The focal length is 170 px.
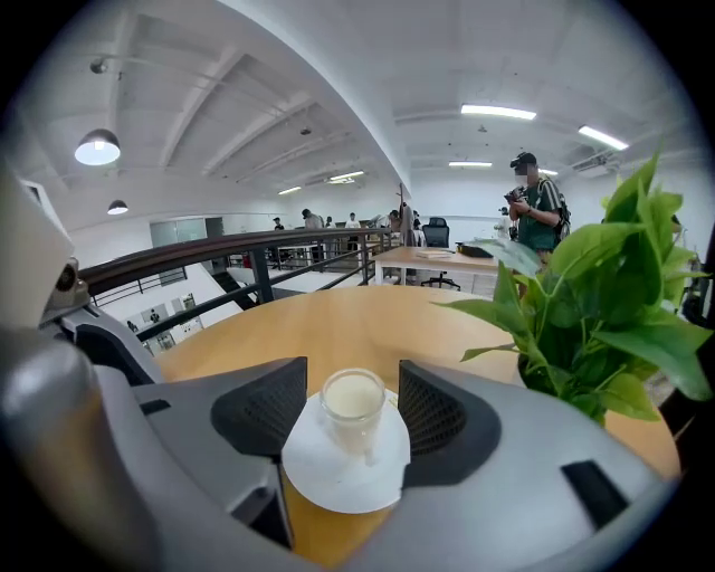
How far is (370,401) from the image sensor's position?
12.2 centimetres

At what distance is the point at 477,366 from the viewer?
8.95 inches

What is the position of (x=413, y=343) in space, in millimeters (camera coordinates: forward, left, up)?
(309, -114, -122)

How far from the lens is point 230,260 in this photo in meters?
5.79

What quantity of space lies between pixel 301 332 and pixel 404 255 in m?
1.24

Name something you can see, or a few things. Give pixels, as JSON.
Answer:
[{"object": "cup", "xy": [354, 404]}]

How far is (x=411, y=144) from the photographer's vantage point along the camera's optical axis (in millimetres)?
3836

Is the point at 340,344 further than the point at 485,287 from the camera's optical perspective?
No

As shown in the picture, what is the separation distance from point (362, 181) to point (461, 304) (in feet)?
22.01

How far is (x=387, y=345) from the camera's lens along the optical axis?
309 millimetres

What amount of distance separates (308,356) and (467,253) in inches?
59.02

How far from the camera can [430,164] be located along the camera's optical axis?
4.74 meters

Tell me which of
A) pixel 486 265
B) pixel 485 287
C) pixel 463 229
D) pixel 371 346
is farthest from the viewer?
pixel 463 229

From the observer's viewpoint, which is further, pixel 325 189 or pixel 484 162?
pixel 325 189

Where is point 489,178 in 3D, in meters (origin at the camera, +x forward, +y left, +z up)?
(4.143, -4.387, 3.362)

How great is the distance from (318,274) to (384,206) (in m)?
3.62

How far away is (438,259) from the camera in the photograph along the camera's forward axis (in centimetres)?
112.3

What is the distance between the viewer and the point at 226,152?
130.82 inches
